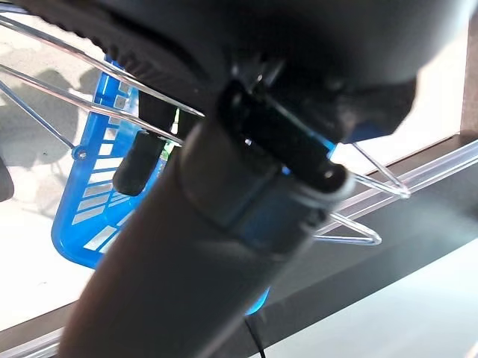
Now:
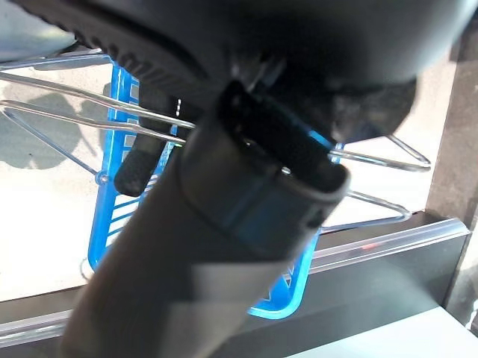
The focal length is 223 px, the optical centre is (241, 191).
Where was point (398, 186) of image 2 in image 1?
[430, 110]
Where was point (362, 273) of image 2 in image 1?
[410, 207]
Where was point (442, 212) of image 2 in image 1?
out of view
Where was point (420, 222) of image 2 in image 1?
[458, 145]
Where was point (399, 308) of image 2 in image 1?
[451, 239]
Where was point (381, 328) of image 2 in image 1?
[434, 263]
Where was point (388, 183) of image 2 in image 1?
[418, 108]
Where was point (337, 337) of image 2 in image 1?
[391, 280]
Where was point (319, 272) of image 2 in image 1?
[365, 214]
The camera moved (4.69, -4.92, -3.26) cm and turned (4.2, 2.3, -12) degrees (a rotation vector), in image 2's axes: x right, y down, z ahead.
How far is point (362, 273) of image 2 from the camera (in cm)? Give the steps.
Match in image 1: (410, 207)
Lens distortion: small
Without the rotation = (410, 207) rotated by (-4.2, -2.3, 12) degrees = (390, 256)
Parallax in x = 390 - 362 = 28 px
Pixels from centre = 390 - 241 = 149 px
Depth = (focal length · move right - pixels from centre · move ahead) / parallax = (223 · 4.69 - 149 · (-3.26)) / 28 = (1045.87 - (-485.74)) / 28 = 1531.61 / 28 = 54.7 cm
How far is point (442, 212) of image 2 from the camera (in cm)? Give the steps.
Match in image 1: out of view, so can't triangulate
Depth ≈ 63.3 cm
